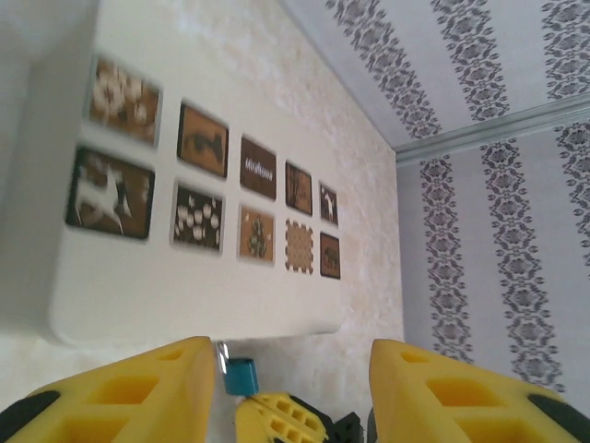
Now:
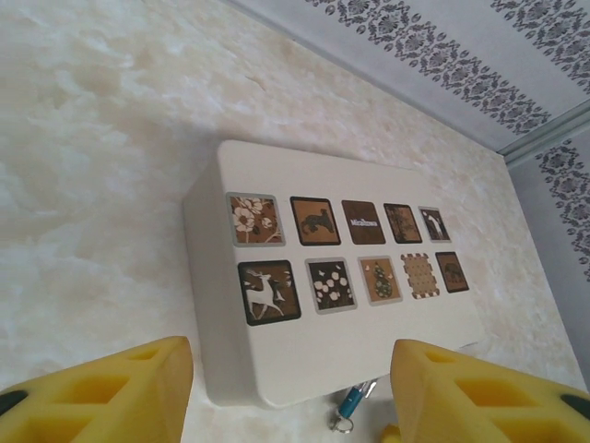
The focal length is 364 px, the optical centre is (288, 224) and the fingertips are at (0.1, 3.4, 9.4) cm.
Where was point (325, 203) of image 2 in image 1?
[223, 130]
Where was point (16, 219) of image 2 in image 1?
out of view
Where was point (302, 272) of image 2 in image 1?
[167, 191]
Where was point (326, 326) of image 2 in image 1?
[176, 263]
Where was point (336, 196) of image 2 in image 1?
[237, 126]
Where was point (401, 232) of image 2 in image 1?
[294, 196]
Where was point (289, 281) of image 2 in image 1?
[146, 196]
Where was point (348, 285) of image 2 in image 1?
[218, 228]
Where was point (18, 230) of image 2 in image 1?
out of view
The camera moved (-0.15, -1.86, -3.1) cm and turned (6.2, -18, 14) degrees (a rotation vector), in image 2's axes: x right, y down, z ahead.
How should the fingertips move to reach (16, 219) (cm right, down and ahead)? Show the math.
Match in image 1: out of view, so can't triangulate
Depth ≈ 24.1 cm
Right of the camera ≈ -18.3 cm
Down from the camera ≈ -0.4 cm
Offset = (right, down, depth) - fingertips = (-18.3, -0.4, 24.1) - (0.1, 3.4, 9.4) = (-18.4, -3.8, 14.7) cm
Between the fingers? no
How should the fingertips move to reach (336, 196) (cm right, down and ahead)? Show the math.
Match in image 1: (237, 126)
Lens distortion: small
Without the rotation = (237, 126) rotated by (-6.2, 18, -14) degrees = (334, 168)
Parallax in y = 168 - 196 = -28 px
Pixels from centre = 168 - 224 = -56 px
Depth = (focal length * move down - pixels from centre * move ahead) / parallax = (364 * (-1.86) - (-56) * (-3.1)) / (-28) = (-677.04 - 173.6) / (-28) = -850.64 / (-28) = 30.4 cm
Right of the camera = (x - centre x) * depth / focal length = (336 - 288) * 30.4 / 364 = 4.0 cm
Down from the camera = (y - centre y) * depth / focal length = (196 - 224) * 30.4 / 364 = -2.3 cm
Offset = (right, down, depth) - fingertips = (4.0, -2.3, 30.4) - (0.1, 3.4, 9.4) = (3.9, -5.7, 21.0) cm
Between the fingers? no
